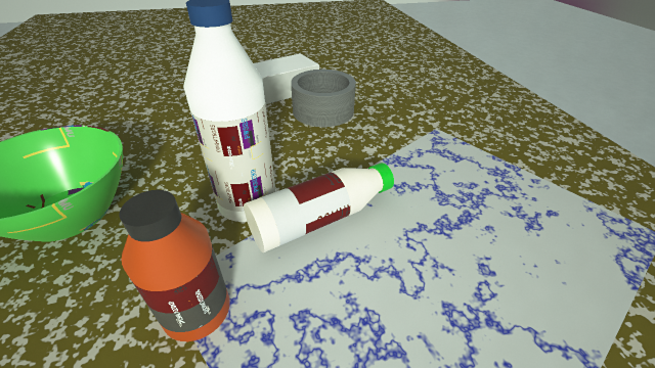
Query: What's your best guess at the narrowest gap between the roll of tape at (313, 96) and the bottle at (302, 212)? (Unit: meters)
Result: 0.14
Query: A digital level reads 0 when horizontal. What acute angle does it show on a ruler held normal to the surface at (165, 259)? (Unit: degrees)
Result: 30
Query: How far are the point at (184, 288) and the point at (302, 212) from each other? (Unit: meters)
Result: 0.12
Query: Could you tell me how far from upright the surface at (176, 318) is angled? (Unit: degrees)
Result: 0
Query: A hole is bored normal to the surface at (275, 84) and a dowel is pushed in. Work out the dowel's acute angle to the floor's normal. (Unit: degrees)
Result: 90
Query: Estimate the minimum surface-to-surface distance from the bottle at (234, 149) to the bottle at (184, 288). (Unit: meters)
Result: 0.07
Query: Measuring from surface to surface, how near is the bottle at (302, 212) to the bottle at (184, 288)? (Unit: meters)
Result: 0.04
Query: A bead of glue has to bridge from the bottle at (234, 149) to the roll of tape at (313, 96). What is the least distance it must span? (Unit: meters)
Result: 0.14
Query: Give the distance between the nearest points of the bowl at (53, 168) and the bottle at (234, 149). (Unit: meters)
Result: 0.08
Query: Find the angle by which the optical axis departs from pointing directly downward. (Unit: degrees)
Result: 49
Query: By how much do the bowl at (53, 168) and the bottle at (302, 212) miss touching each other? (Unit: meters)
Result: 0.12
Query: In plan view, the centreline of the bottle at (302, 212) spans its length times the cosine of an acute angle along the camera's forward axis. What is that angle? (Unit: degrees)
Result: 59
